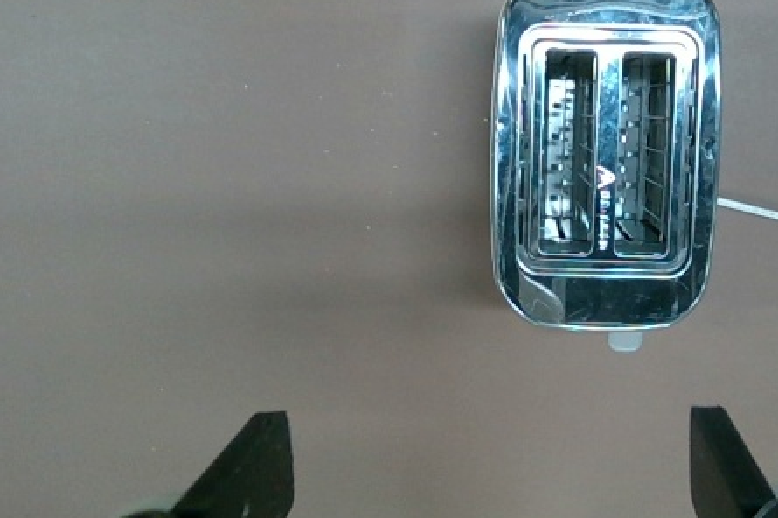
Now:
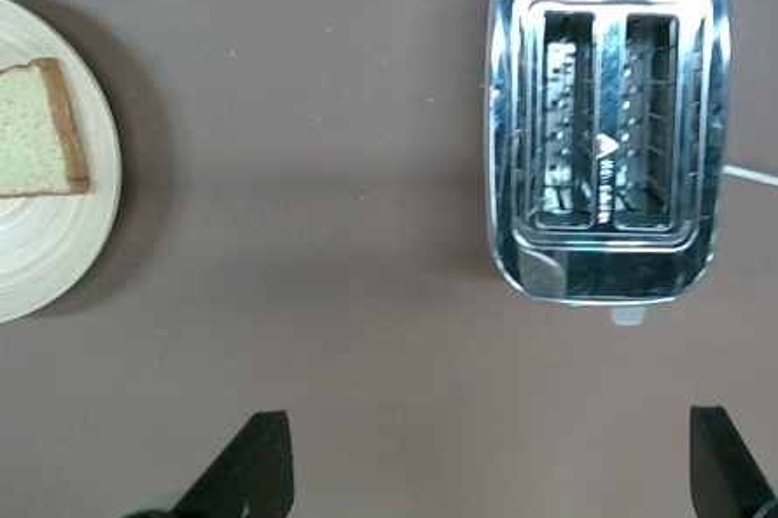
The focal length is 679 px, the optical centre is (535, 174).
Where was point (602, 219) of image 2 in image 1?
[601, 247]
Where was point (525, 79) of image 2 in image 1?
[528, 113]
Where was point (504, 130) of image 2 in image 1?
[508, 161]
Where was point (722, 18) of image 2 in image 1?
[714, 57]
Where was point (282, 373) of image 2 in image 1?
[284, 399]
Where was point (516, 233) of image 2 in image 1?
[518, 260]
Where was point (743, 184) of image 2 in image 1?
[737, 216]
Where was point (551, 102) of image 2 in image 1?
[552, 135]
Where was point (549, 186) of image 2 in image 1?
[550, 216]
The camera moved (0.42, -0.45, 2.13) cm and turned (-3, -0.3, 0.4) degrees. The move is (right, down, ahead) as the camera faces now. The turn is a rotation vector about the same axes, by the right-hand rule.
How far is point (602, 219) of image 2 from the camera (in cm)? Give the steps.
Same point in image 1: (601, 247)
Lens distortion: small
With the camera's turn undone = (601, 247) rotated by (3, 0.3, -0.4) degrees = (605, 211)
Disparity in y = 211 − 219 = -8 px, too small to triangulate
Depth ≈ 45.8 cm
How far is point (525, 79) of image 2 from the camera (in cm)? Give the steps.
Same point in image 1: (528, 113)
Lens distortion: small
With the camera's turn undone = (528, 113) rotated by (3, 0.3, -0.4) degrees = (531, 77)
Disparity in x = 531 − 525 = 6 px, too small to triangulate
Depth ≈ 43.2 cm
